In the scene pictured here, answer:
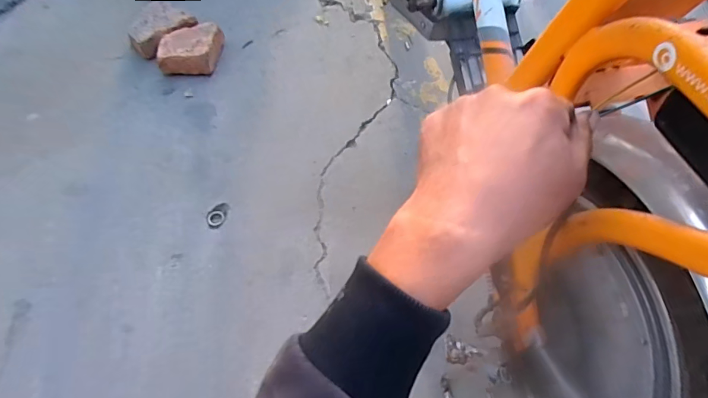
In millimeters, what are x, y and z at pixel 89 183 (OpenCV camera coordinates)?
(-491, -28, 784)

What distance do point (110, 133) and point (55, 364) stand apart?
0.445m

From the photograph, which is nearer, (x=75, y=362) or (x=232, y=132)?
(x=75, y=362)

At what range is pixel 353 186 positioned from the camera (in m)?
0.784

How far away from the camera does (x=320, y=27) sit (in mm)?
1018

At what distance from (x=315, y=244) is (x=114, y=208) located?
0.377m

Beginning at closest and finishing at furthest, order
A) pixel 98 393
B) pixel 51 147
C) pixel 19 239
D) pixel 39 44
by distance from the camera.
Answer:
pixel 98 393, pixel 19 239, pixel 51 147, pixel 39 44

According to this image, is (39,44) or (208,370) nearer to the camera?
(208,370)

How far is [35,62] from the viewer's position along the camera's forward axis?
1017 millimetres

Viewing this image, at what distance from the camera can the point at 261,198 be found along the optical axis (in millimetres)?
770

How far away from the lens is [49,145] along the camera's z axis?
82.4 centimetres

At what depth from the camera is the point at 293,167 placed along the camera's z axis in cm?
80.5

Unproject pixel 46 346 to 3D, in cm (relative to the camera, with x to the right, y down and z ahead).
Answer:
(-44.9, 21.5, 61.6)

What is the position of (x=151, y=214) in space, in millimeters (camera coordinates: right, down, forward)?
(-371, 28, 772)

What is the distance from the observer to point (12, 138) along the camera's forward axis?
2.773 feet

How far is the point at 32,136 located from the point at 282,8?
62.1 centimetres

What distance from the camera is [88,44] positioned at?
1044 mm

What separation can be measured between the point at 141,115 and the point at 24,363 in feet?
1.623

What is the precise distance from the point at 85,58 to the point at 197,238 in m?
0.621

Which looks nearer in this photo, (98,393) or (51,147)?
(98,393)

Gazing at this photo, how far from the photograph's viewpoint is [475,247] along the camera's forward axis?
205 millimetres

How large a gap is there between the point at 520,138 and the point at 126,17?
3.756 feet

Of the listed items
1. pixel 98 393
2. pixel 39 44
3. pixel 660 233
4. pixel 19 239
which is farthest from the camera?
pixel 39 44
